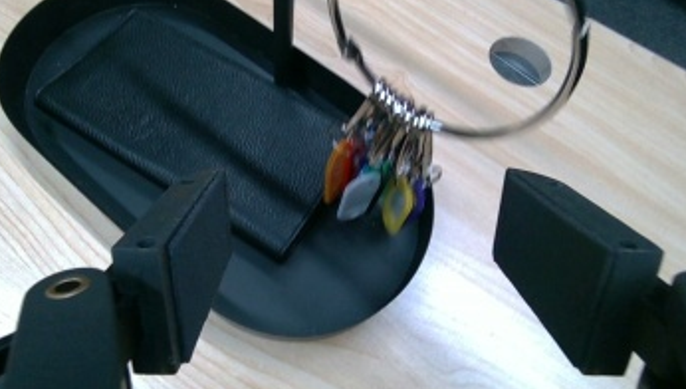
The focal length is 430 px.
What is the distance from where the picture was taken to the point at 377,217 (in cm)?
26.8

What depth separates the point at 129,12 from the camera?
286 millimetres

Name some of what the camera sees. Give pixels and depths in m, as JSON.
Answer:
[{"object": "black leather wallet", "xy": [177, 114], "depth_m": 0.263}]

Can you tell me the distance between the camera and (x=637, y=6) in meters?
1.352

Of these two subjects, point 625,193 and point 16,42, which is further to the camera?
point 625,193

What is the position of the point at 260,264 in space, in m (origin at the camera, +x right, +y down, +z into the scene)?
(-0.048, 0.041, 0.250)

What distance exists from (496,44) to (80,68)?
304 mm

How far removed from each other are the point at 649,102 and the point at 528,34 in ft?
0.347

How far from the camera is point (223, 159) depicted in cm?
25.3

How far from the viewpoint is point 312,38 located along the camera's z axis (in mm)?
327

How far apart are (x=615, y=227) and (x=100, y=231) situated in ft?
0.844

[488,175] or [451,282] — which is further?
[488,175]

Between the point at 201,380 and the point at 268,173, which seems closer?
the point at 201,380

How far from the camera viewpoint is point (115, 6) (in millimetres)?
309

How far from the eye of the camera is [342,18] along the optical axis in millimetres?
338

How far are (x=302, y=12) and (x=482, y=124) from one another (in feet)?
0.535

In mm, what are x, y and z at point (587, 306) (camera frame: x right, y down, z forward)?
(42, 19, 75)

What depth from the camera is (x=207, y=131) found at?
0.260 metres
